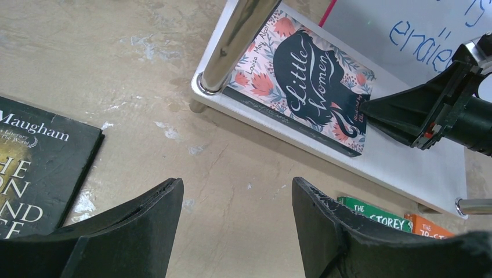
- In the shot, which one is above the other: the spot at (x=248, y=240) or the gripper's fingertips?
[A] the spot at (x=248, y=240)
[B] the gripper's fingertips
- [B]
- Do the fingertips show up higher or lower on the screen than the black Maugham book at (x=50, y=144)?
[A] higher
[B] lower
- [B]
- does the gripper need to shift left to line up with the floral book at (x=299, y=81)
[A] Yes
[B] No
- [B]
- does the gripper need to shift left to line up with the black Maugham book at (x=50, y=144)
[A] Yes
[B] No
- [A]
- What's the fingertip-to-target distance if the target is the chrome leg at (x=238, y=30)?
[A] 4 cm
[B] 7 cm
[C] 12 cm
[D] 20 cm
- [C]
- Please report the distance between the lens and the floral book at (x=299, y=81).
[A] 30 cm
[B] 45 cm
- [A]
